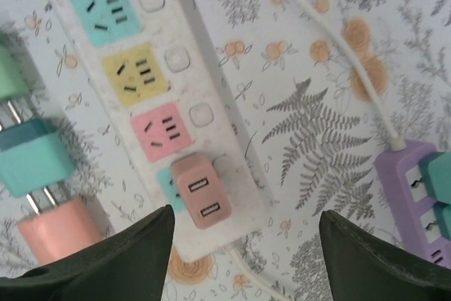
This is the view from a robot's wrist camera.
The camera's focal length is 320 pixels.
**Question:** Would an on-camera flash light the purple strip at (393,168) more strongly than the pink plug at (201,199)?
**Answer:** No.

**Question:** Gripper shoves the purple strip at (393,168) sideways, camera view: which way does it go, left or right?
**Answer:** Right.

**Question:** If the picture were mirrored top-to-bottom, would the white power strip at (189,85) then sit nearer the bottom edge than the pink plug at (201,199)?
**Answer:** Yes.

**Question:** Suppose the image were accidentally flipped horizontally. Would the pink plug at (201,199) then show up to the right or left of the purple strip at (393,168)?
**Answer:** Right.

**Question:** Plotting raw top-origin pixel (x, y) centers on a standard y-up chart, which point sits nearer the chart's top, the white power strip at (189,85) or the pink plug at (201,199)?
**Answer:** The pink plug.

